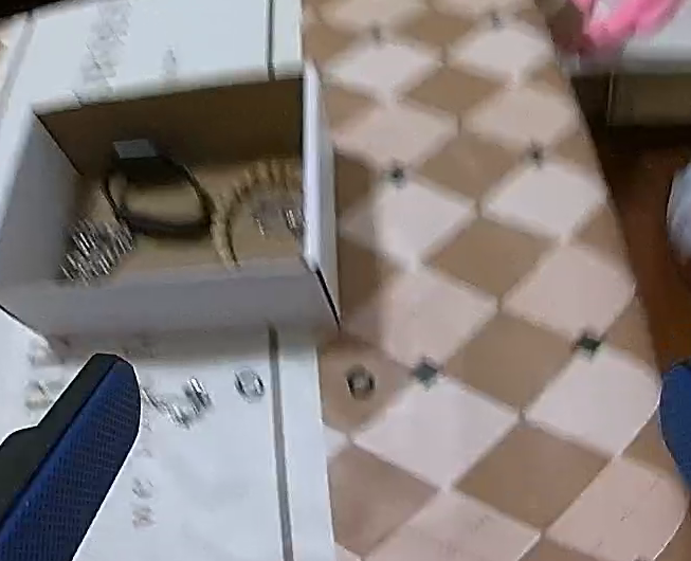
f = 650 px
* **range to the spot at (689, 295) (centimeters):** 75
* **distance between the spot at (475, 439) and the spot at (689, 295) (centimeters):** 58
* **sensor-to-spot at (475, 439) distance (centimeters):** 30
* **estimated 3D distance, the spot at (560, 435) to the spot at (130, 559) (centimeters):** 22
